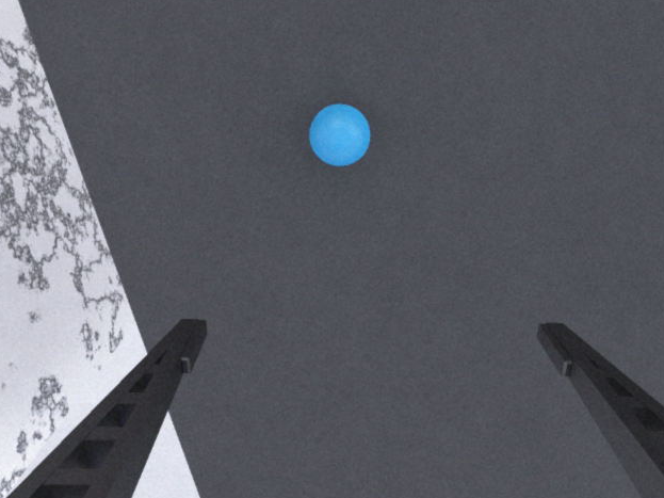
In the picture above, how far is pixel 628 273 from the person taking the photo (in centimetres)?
40.5

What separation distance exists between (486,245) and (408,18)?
166 millimetres

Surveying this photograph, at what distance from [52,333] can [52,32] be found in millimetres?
620

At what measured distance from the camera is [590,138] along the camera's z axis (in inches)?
14.56

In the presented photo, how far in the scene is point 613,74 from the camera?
354 millimetres

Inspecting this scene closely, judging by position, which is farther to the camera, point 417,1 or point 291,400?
point 291,400

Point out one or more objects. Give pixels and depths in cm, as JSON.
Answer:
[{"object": "ball", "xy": [339, 134], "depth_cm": 33.7}]

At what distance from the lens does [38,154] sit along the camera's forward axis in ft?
2.949

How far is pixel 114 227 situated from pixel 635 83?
0.372 m

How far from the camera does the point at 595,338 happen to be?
0.426 metres

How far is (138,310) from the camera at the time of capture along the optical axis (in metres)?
0.431

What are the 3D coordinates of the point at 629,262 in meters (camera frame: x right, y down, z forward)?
(0.219, 0.010, 0.402)

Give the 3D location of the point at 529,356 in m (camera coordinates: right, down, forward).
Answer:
(0.156, 0.086, 0.434)

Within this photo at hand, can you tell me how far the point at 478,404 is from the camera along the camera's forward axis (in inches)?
17.82

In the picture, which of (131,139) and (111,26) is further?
(131,139)

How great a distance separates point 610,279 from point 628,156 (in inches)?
3.67

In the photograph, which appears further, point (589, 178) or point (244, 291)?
point (244, 291)

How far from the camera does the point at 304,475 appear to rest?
0.486m
